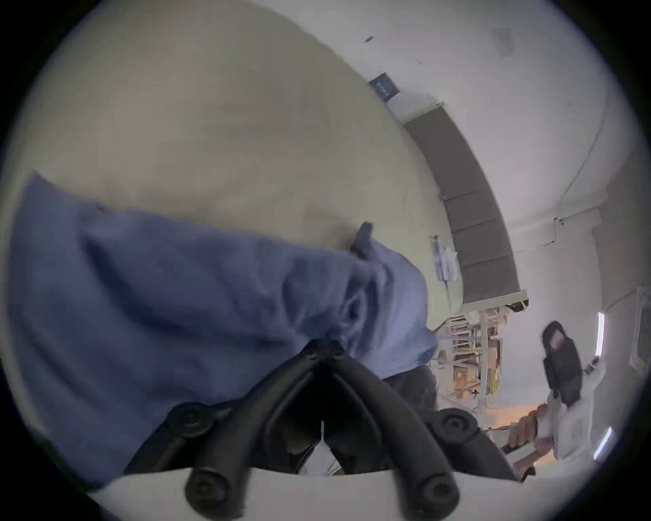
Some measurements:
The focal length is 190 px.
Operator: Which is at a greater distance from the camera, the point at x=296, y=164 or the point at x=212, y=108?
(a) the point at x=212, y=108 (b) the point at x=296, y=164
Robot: b
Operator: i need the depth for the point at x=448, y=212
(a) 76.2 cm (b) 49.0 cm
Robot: a
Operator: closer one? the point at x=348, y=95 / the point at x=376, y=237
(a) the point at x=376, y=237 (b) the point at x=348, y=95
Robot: a
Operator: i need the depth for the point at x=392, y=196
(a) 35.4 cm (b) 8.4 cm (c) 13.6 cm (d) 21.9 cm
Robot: a
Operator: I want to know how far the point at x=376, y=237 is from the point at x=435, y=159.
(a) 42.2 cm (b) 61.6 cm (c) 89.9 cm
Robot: c
